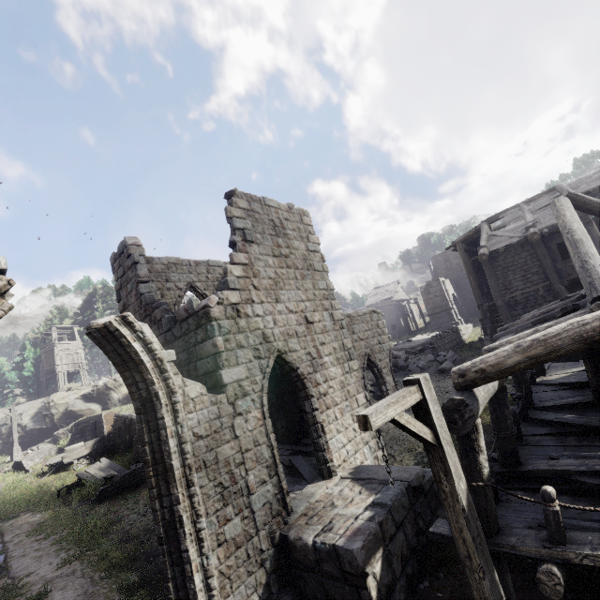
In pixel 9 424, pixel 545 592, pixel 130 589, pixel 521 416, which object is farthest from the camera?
pixel 9 424

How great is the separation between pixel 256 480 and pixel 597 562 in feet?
19.6

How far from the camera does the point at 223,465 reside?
677 cm

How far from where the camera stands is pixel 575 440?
715 centimetres

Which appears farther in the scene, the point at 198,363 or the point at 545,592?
the point at 198,363

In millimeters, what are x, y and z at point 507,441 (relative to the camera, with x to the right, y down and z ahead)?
(4656, 3164, 6727)

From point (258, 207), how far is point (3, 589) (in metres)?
13.7

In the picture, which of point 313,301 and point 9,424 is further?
point 9,424

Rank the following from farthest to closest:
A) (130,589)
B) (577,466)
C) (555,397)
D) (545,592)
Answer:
1. (555,397)
2. (130,589)
3. (577,466)
4. (545,592)

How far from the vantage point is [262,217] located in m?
10.7

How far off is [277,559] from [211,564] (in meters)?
1.85

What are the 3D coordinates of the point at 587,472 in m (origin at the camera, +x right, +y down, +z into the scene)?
(5.48, 3.30, 5.73)

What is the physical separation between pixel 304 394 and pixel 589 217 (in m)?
17.2

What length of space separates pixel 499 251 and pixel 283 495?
17.7 meters

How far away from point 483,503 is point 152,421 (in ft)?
20.4

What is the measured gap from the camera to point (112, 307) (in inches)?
1871

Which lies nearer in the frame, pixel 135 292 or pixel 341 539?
pixel 341 539

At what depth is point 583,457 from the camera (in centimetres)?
632

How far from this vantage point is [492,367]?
491cm

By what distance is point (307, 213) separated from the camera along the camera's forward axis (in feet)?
42.8

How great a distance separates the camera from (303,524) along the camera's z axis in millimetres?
7043

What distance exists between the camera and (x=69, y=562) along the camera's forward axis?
9.42 m

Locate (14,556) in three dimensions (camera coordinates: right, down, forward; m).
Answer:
(-10.03, 9.01, 10.54)
